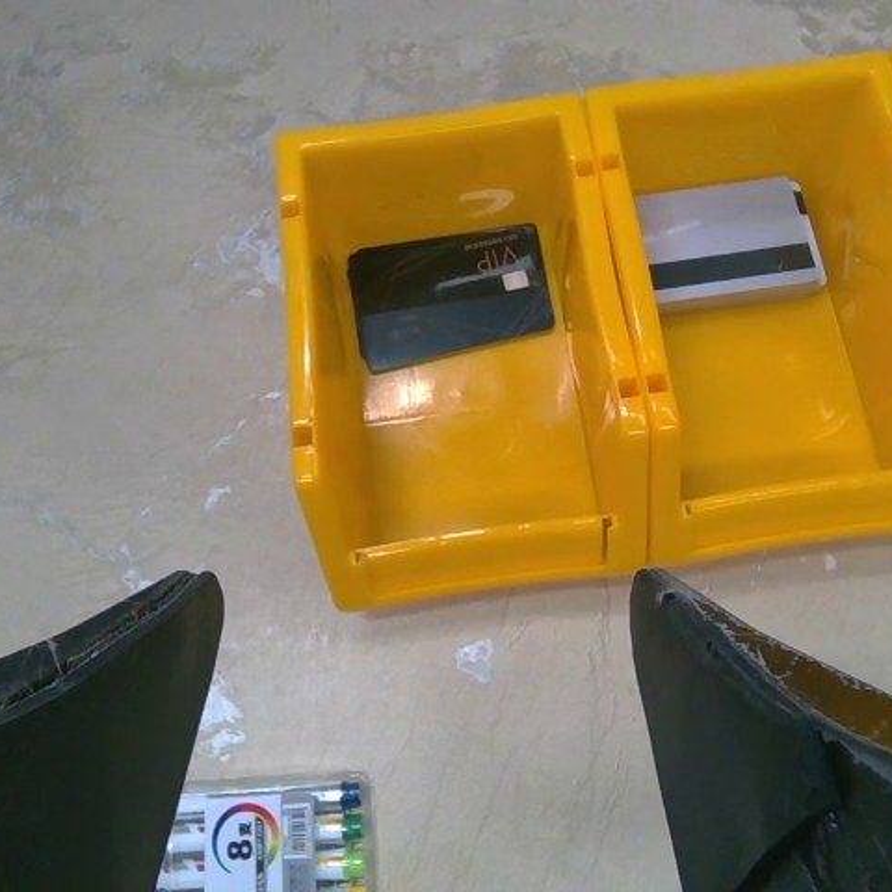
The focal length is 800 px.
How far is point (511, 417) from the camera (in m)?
0.351
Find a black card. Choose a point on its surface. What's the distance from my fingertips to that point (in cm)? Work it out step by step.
Where the fingertips would meet: at (421, 589), depth ≈ 14.8 cm
Black card: at (448, 292), depth ≈ 36.4 cm
Forward = object depth - fingertip depth = 36.4 - 14.8 = 21.6 cm
Right of the fingertips ≈ 0.1 cm
Down from the fingertips ≈ -9.8 cm
Total distance = √(forward² + right² + down²) = √(21.6² + 0.1² + (-9.8)²) = 23.7 cm
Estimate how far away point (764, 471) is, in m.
0.339
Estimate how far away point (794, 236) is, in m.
0.350
